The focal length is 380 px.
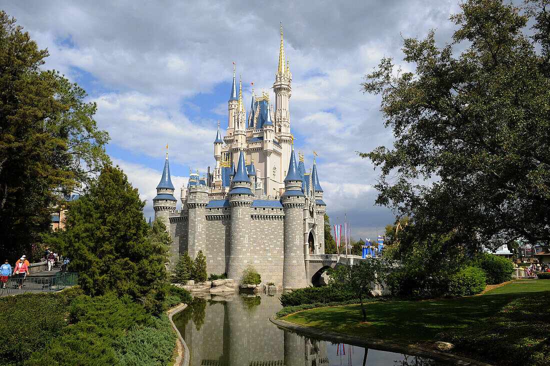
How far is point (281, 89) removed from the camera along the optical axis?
204 feet

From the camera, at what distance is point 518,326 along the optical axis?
13.3 m

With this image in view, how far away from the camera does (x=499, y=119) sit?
12.3 meters

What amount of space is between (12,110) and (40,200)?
6.52 meters

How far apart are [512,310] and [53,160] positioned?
25030 mm

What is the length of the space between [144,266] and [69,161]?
10.9 meters

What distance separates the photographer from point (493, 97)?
41.8 ft

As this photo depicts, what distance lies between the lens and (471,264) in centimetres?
3011

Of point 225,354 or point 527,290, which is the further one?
point 527,290

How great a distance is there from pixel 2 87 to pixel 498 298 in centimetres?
2947

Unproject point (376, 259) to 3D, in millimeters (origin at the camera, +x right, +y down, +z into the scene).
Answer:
(5266, 3966, 19906)

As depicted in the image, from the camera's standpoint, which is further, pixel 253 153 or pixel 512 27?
pixel 253 153

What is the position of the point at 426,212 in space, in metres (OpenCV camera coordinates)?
(5.81, 1.14, 14.70)

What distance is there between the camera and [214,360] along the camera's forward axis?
14383 millimetres

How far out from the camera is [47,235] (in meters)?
20.8

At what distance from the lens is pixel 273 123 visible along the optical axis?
209 ft

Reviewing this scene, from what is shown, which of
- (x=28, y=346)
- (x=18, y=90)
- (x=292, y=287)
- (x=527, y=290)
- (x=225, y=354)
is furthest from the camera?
(x=292, y=287)

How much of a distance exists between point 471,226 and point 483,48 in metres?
6.98

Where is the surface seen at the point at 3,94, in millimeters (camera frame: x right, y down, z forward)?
(-13557, -4428, 19094)

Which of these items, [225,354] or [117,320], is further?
[225,354]

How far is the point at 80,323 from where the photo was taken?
1183 cm

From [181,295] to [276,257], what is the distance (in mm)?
18552

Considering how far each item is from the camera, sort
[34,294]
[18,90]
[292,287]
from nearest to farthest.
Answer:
[34,294] < [18,90] < [292,287]
